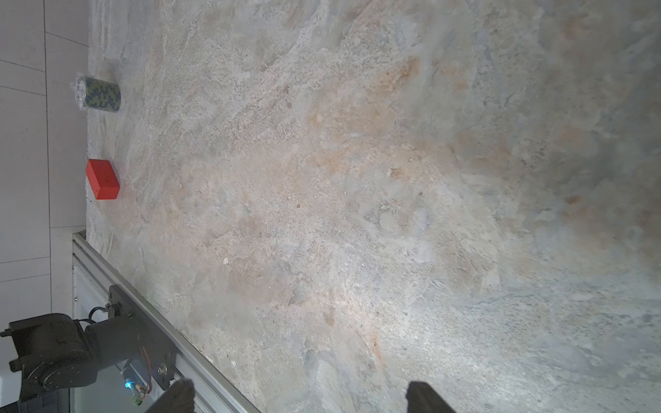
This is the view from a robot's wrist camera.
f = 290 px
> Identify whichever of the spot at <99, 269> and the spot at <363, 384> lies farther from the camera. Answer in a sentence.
The more distant is the spot at <99, 269>.
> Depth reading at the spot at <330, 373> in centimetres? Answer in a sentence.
It's 24.6 cm away.
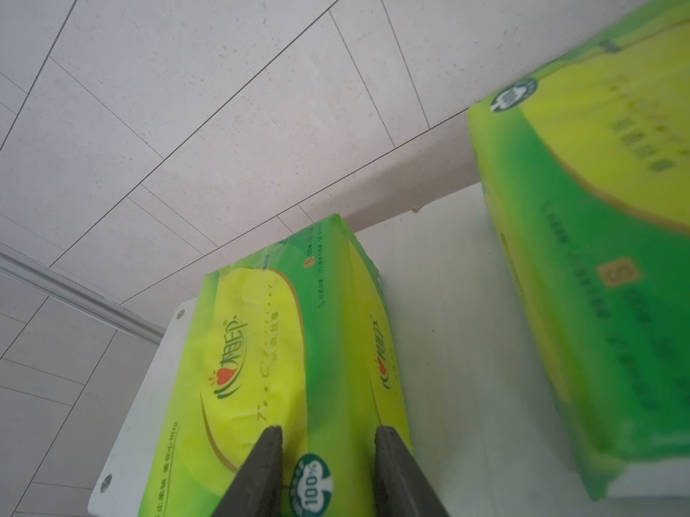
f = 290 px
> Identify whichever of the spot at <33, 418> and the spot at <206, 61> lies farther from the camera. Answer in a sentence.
The more distant is the spot at <33, 418>.
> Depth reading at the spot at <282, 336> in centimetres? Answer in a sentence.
It's 12.2 cm away.
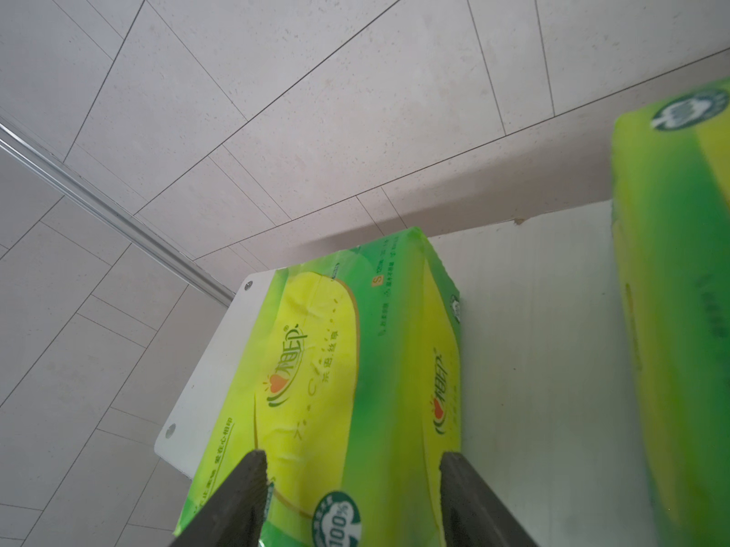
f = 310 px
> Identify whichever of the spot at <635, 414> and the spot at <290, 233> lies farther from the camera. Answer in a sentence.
The more distant is the spot at <290, 233>.
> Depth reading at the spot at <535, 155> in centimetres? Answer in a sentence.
It's 29.9 cm away.
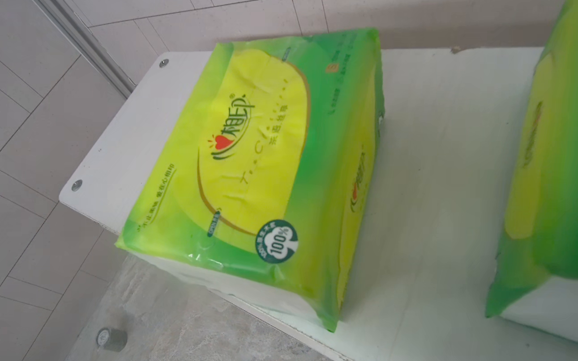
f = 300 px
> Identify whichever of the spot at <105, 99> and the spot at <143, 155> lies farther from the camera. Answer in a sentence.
The more distant is the spot at <105, 99>.
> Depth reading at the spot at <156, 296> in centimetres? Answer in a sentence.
It's 61.6 cm away.
